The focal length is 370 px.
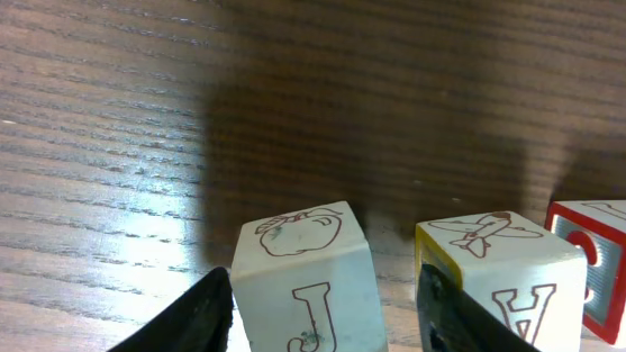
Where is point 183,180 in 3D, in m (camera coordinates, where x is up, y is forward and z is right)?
(-0.001, 0.099, -0.035)

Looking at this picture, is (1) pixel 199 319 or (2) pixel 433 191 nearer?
(1) pixel 199 319

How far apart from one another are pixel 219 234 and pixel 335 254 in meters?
0.039

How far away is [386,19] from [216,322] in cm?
8.4

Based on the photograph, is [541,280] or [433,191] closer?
[541,280]

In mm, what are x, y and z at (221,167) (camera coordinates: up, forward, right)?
(3, 99, -25)

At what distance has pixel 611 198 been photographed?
112 mm

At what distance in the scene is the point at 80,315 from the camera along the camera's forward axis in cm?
10.7

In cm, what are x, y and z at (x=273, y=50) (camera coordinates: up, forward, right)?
(3.2, 9.2, -1.0)

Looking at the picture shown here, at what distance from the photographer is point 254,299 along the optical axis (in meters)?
0.080

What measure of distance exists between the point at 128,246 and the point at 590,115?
5.42 inches

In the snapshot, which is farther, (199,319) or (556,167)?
(556,167)

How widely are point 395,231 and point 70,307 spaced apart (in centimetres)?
9.7

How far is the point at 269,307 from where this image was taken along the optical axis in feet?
0.264

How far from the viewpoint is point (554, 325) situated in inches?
3.32

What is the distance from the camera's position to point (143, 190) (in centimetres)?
9.9

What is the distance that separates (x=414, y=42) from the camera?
0.310 feet

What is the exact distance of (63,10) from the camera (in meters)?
0.086

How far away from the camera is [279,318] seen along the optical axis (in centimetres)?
8.1

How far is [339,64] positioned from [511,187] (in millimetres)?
63
